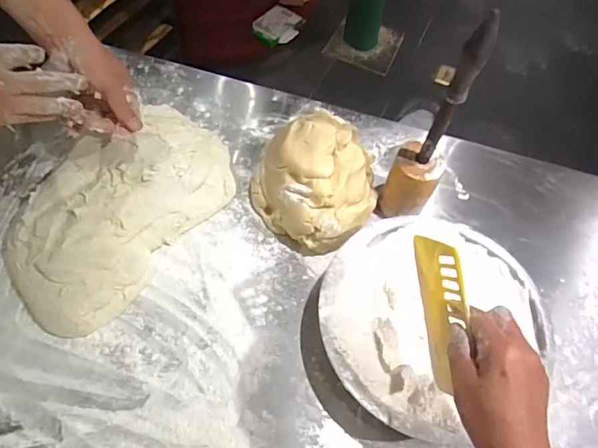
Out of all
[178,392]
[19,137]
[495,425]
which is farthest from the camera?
[19,137]

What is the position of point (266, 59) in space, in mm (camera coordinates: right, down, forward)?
(-137, -696, 1976)

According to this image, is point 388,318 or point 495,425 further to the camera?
point 388,318

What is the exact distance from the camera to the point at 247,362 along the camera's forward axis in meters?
0.606

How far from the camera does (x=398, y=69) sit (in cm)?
214.3

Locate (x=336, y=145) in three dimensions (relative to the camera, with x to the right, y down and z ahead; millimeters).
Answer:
(51, -108, 645)

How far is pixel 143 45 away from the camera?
163.1 centimetres

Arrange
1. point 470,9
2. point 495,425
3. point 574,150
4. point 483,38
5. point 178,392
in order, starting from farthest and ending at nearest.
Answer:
point 470,9, point 574,150, point 178,392, point 483,38, point 495,425

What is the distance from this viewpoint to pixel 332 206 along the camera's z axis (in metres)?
0.637

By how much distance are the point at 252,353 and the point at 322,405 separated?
11.1 centimetres

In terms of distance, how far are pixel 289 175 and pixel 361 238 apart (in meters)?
0.130

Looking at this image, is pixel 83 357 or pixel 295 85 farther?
pixel 295 85

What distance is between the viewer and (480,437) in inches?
14.19

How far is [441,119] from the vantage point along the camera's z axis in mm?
583

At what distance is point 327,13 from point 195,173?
1.685 meters

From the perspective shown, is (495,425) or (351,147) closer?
(495,425)

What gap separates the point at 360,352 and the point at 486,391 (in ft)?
0.674

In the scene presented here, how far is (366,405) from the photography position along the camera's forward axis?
51.7 cm

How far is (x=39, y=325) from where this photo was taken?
60.6 cm

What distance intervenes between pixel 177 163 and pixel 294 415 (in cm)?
39.0

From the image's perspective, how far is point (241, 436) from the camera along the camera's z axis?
562 millimetres

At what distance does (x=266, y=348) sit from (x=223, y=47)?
61.95 inches

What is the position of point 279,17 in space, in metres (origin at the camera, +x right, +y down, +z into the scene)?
(-0.083, -0.901, 2.030)
